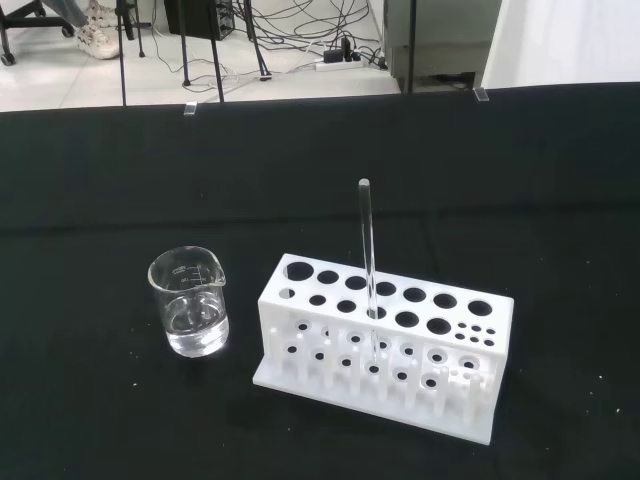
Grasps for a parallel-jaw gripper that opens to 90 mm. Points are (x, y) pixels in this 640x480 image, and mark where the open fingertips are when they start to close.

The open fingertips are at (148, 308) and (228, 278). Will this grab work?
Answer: Yes

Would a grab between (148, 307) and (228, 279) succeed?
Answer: Yes

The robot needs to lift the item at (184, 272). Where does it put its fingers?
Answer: [[143, 300], [233, 278]]

